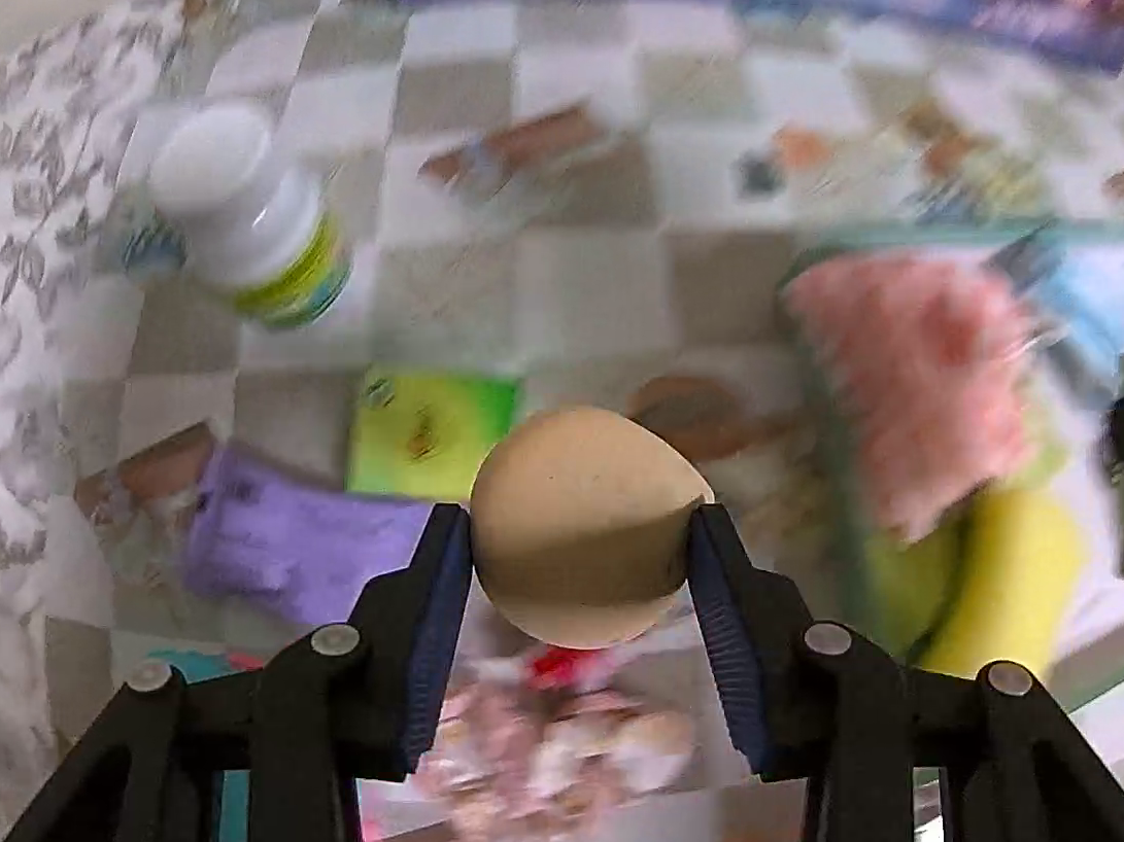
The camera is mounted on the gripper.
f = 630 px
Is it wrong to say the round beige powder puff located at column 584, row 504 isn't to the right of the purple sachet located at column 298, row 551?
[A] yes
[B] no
[A]

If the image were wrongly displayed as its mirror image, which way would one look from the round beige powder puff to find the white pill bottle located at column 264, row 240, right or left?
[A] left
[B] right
[B]

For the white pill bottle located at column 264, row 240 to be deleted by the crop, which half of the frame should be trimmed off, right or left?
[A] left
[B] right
[A]

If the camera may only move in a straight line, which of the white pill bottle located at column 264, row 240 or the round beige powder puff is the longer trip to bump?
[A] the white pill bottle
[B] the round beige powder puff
[A]

